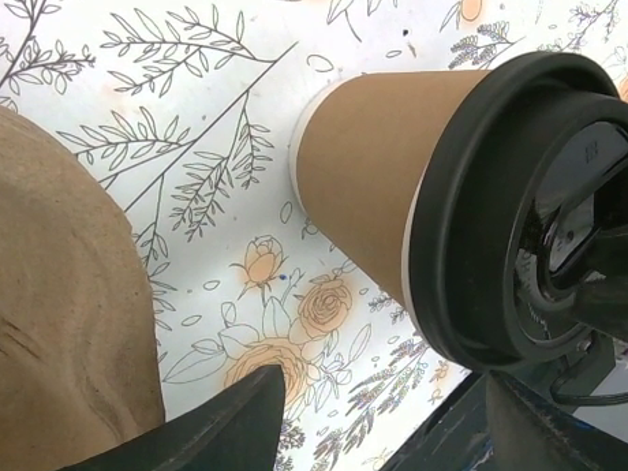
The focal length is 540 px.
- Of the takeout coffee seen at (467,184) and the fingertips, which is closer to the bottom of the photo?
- The fingertips.
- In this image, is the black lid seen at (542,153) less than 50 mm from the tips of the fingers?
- Nope.
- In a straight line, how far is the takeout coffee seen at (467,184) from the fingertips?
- About 58 mm.
